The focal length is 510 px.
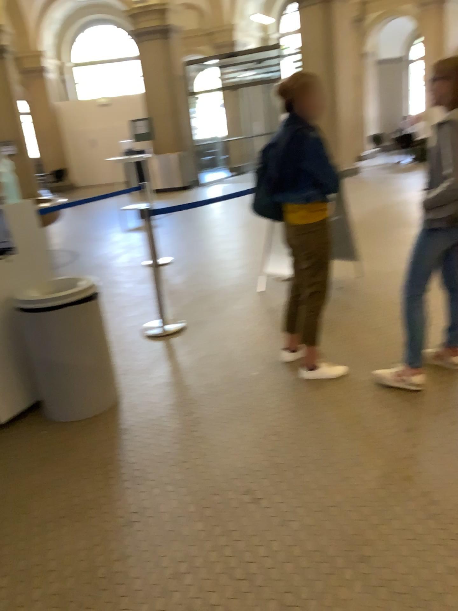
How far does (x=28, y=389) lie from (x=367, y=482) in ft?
6.50

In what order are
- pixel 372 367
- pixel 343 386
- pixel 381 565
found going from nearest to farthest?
pixel 381 565 < pixel 343 386 < pixel 372 367

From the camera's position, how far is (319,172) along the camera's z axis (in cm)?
271

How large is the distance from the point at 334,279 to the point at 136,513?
3174mm

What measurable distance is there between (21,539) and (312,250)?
76.9 inches

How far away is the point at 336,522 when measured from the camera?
75.6 inches

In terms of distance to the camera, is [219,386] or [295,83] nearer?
[295,83]

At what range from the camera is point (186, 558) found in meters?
1.83

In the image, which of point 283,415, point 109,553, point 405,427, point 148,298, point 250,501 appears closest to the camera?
point 109,553

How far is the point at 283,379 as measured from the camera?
9.94 feet

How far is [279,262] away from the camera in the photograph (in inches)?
195

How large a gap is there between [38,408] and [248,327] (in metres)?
1.61

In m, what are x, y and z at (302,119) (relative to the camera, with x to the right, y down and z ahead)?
(0.37, -0.94, 2.60)

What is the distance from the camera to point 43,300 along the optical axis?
2.68 metres

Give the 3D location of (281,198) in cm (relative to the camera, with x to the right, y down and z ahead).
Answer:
(28, -58, 280)

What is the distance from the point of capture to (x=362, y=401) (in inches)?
107

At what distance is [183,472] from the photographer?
7.58ft

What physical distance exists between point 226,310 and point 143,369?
1134mm

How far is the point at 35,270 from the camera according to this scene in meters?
3.06

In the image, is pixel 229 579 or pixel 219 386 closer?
pixel 229 579

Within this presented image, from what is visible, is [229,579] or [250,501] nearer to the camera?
[229,579]

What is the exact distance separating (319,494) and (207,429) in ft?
2.40

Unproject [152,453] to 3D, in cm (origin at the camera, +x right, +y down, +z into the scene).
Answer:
(-37, 73, 247)
